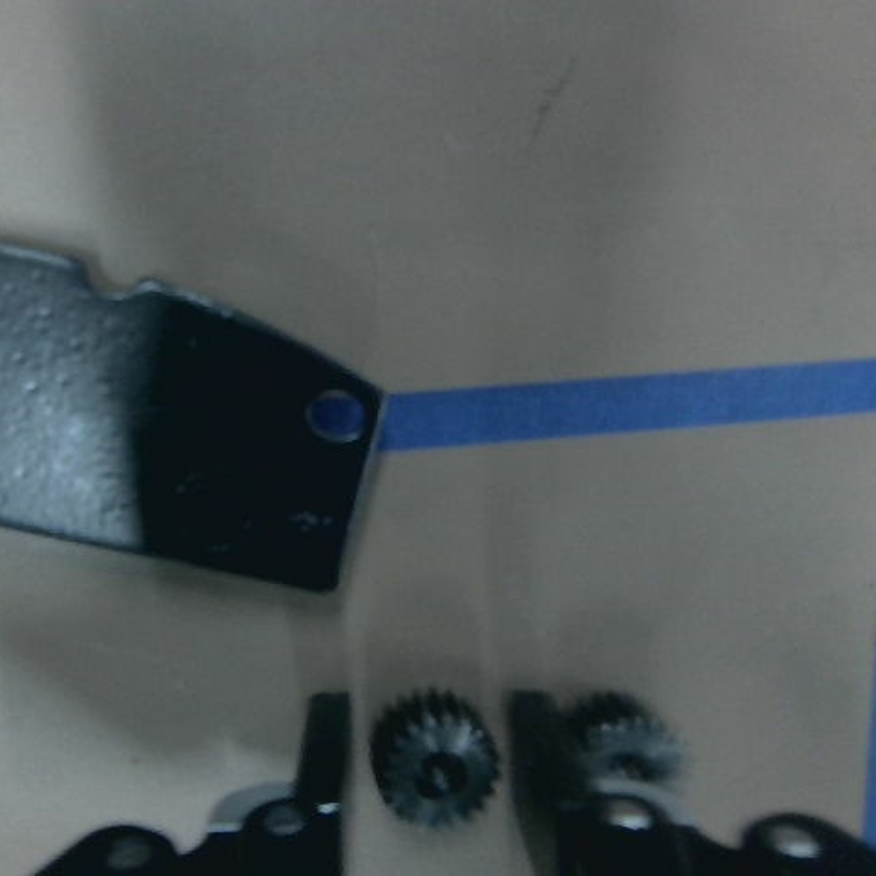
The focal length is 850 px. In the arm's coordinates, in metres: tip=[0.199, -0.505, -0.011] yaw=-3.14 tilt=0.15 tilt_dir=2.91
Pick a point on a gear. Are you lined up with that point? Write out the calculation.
Gear: pixel (435, 752)
Where the gripper would land: (426, 744)
Error right in the picture ≈ 0.000 m
Error up in the picture ≈ 0.002 m
Picture right, in the arm's axes = (cos(yaw), sin(yaw)) = (cos(-3.14), sin(-3.14)) = (-1.000, -0.002)
Picture up, in the arm's axes = (-sin(yaw), cos(yaw)) = (0.002, -1.000)
Move = error right · picture right + error up · picture up = 0.000 · (-1.000, -0.002) + 0.002 · (0.002, -1.000) = (0.000, -0.002) m
New position = tip + move = (0.199, -0.505) + (0.000, -0.002) = (0.199, -0.507) m
Distance to move = √(0.000² + (-0.002)²) = 0.002 m
Lined up (within 0.02 m)? 0.002 < 0.02, so yes
